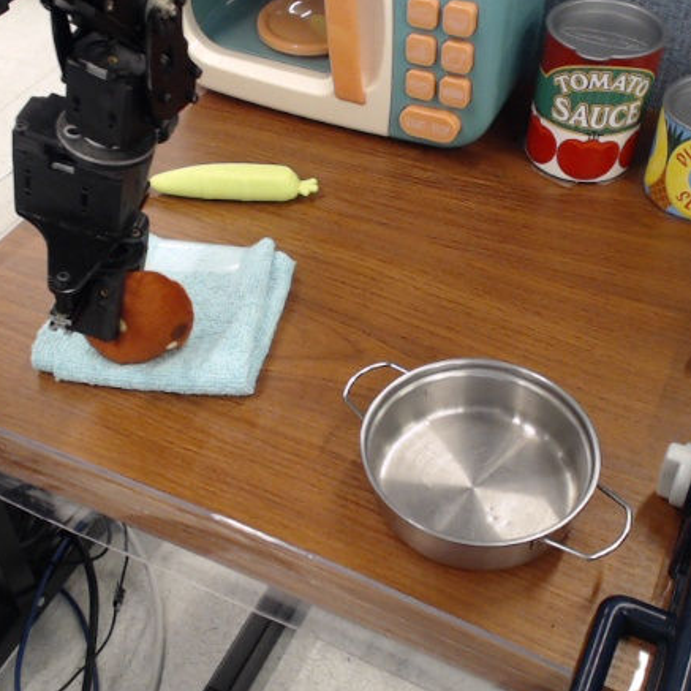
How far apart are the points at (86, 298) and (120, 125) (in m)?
0.080
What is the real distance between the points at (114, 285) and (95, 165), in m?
0.059
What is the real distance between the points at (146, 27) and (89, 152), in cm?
6.1
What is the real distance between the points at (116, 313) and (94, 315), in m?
0.015
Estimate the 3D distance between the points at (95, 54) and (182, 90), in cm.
3.8
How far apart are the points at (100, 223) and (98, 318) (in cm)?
5.5
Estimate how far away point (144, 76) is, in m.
0.370
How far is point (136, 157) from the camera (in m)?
0.385
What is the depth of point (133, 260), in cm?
45.8
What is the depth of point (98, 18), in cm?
31.1
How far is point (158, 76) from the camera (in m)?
0.362
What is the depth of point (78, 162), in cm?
38.9
